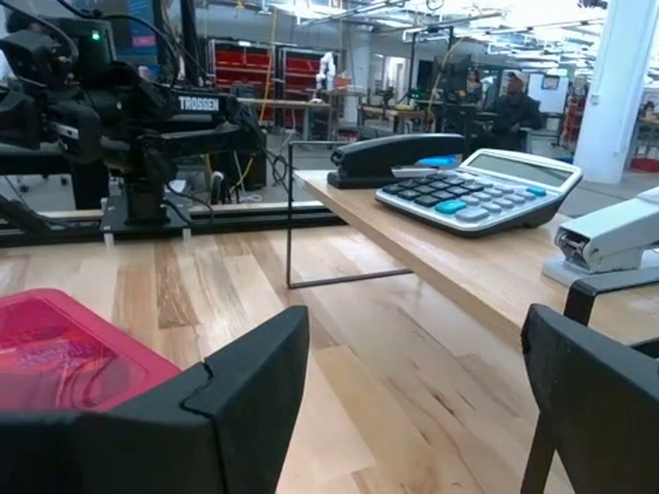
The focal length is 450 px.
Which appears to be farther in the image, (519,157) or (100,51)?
(100,51)

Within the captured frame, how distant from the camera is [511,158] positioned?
0.40 meters

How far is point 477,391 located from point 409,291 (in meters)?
0.20

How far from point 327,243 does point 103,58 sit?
38.5cm

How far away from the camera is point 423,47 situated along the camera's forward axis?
13.048 ft

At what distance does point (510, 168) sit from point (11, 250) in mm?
687

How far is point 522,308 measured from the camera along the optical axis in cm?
21.7

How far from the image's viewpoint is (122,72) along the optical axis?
1.931ft

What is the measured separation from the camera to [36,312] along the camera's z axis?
39.6 centimetres

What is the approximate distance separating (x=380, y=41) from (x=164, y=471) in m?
4.40

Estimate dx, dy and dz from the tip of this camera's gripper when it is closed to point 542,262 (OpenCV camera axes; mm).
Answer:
(110, -9, 154)

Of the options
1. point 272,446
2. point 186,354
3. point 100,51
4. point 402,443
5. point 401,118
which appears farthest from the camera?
point 401,118

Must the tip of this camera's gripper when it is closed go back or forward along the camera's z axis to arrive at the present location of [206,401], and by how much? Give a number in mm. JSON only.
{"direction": "back", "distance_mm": 44}

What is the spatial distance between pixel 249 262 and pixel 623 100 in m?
3.58

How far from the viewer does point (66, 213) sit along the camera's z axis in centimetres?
74.5

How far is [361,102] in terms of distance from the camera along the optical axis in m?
3.85

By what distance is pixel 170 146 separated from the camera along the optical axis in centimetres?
65.0

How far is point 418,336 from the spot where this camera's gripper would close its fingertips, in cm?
36.8

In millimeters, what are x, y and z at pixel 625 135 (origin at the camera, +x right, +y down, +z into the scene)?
(2252, -854, 3187)

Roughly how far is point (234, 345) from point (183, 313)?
455 mm

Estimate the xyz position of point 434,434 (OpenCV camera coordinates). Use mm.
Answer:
(80, 142, 330)

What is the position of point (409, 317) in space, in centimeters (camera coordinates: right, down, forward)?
(9.1, 8.0, 49.7)

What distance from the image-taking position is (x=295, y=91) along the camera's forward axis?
148.07 inches

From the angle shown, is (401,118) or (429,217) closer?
(429,217)

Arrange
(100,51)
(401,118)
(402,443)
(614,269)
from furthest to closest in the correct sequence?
1. (401,118)
2. (100,51)
3. (402,443)
4. (614,269)

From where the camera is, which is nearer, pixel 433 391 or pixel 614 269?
pixel 614 269

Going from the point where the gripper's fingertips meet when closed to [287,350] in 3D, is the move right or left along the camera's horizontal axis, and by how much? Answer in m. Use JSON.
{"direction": "left", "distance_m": 0.029}
